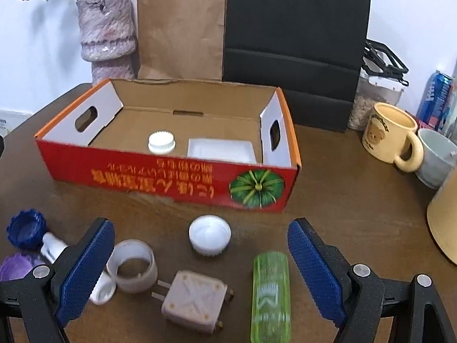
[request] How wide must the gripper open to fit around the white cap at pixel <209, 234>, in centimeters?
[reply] ~4.1 centimeters
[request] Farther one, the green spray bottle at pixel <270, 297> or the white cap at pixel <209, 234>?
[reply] the white cap
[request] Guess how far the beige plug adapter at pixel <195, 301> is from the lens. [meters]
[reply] ~0.162 meters
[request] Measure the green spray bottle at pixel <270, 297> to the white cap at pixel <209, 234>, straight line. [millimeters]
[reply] ~89 millimeters
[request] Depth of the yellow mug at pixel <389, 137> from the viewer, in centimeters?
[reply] ~32.6 centimeters
